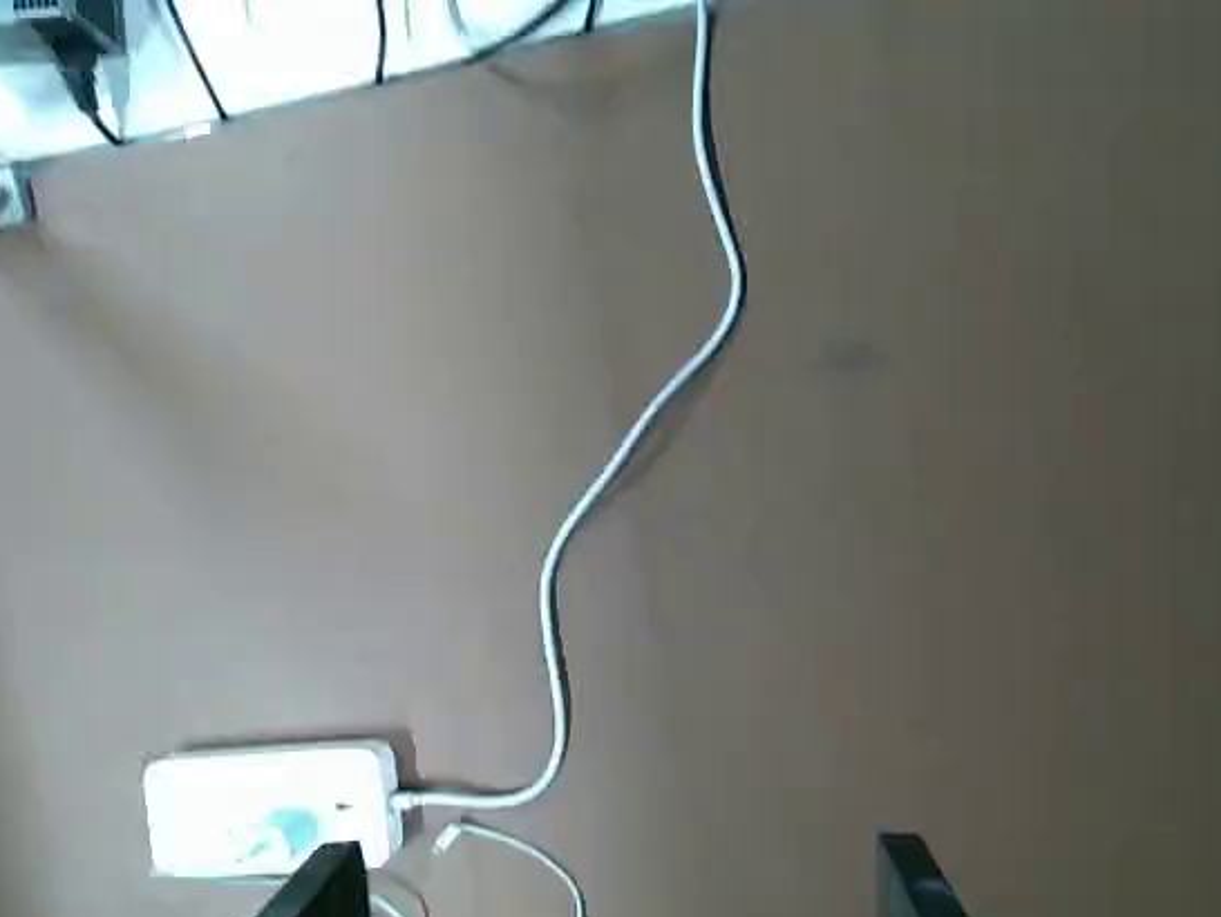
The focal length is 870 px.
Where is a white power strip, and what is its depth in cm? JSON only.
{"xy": [231, 810], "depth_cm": 63.0}
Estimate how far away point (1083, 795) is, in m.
0.610
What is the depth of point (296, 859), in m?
0.627
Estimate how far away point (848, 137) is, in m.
0.601
